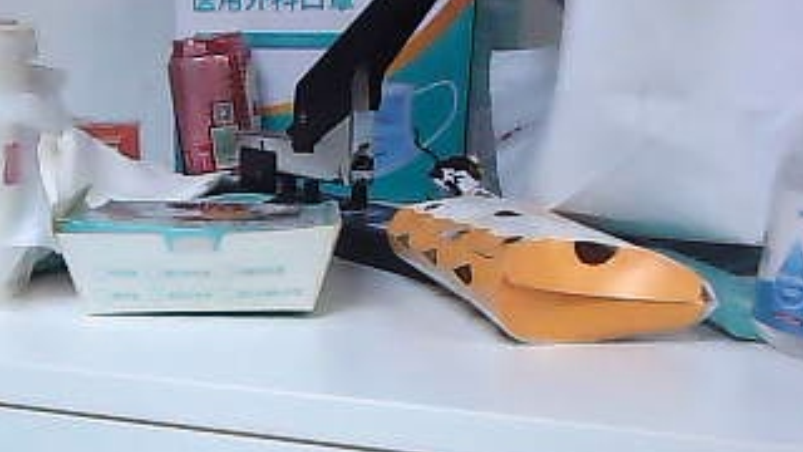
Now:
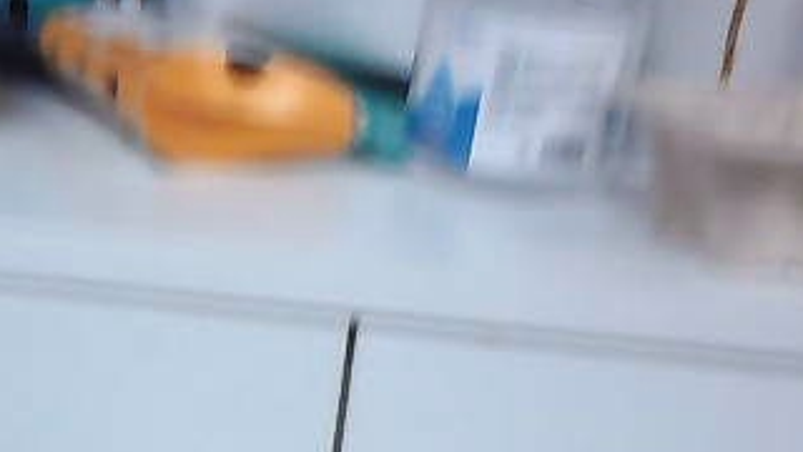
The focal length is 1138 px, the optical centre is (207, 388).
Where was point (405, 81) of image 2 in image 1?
[753, 262]
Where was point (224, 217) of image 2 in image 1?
[580, 392]
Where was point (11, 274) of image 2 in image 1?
[384, 442]
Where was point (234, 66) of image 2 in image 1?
[583, 253]
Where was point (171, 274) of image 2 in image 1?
[533, 445]
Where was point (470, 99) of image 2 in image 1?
out of view
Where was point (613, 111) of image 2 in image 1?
out of view
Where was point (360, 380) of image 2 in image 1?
out of view
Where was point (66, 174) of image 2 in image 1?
[425, 352]
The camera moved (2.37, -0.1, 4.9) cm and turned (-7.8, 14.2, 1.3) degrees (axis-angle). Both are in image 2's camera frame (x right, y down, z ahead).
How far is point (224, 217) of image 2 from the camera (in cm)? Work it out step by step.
In image 1: (580, 392)
Lens distortion: small
Corrected for the turn = (580, 392) rotated by (7.8, -14.2, -1.3) degrees = (285, 234)
Shift in x = 285 - 224 = 61 px
Pixels from centre = 285 - 207 = 78 px
Depth = (focal length * move right - pixels from centre * move ahead) / shift = (1138 * 2.37 - 78 * 4.9) / 61 = (2697.06 - 382.2) / 61 = 2314.86 / 61 = 37.9 cm
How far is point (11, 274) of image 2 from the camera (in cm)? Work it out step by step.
In image 1: (384, 442)
Lens distortion: small
Corrected for the turn = (384, 442) rotated by (7.8, -14.2, -1.3) degrees = (99, 285)
Shift in x = 99 - 11 = 88 px
Pixels from centre = 99 - 207 = -108 px
Depth = (focal length * move right - pixels from centre * move ahead) / shift = (1138 * 2.37 - (-108) * 4.9) / 88 = (2697.06 - (-529.2)) / 88 = 3226.26 / 88 = 36.7 cm
